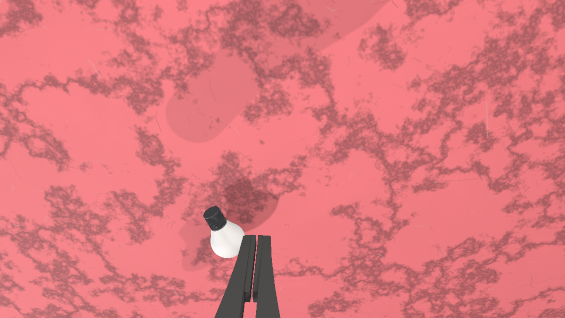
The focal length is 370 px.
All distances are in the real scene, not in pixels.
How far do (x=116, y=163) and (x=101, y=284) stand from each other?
0.380ft

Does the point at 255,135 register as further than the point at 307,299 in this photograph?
No

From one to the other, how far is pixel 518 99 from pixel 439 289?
0.164 m

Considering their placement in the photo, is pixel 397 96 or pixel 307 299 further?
pixel 307 299

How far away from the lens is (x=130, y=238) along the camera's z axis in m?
0.270

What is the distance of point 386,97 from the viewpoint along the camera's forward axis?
0.218 metres

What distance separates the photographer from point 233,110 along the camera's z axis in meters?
0.221

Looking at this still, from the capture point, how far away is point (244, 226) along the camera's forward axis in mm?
266

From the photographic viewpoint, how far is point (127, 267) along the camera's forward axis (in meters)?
0.284

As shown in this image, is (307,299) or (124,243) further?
(307,299)

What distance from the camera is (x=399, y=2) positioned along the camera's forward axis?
0.192 m

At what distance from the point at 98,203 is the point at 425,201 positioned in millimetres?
226

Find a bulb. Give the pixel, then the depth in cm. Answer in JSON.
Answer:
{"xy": [223, 233], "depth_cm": 24.4}

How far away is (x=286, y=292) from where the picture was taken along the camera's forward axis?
0.983 feet

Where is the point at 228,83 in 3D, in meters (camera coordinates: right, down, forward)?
(-0.031, -0.044, 0.213)

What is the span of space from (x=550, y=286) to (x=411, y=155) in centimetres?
18.2

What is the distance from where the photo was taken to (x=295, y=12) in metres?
0.194

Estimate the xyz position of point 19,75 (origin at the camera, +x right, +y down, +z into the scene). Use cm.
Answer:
(-14.9, -4.7, 21.0)
